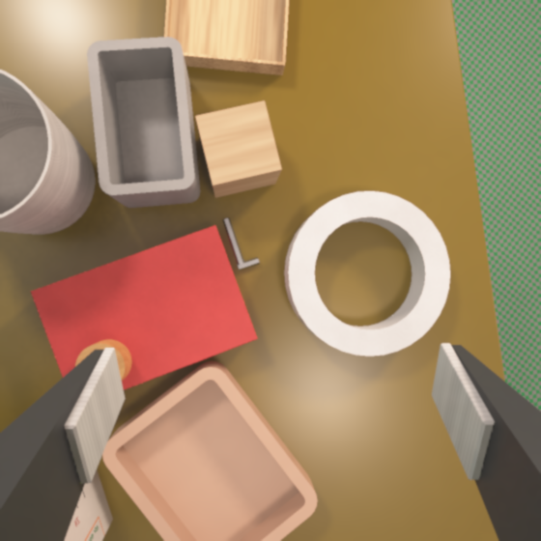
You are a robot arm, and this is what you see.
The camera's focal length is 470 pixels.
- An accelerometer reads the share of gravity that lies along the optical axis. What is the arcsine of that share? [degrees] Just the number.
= 85
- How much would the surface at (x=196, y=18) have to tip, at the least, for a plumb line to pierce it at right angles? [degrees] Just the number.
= 0
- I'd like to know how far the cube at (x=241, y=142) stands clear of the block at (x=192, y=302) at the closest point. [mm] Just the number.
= 22
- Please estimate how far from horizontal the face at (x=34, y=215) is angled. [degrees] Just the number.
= 89
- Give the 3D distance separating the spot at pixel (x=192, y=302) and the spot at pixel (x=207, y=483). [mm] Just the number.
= 128
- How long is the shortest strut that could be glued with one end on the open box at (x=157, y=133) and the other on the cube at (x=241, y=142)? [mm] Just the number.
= 4
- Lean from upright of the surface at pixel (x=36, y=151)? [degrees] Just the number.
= 90
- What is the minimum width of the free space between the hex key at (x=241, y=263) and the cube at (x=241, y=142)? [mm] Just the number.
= 16
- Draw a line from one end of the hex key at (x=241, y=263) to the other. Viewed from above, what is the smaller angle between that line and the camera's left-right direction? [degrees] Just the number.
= 71
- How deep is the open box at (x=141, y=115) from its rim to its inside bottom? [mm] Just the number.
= 43
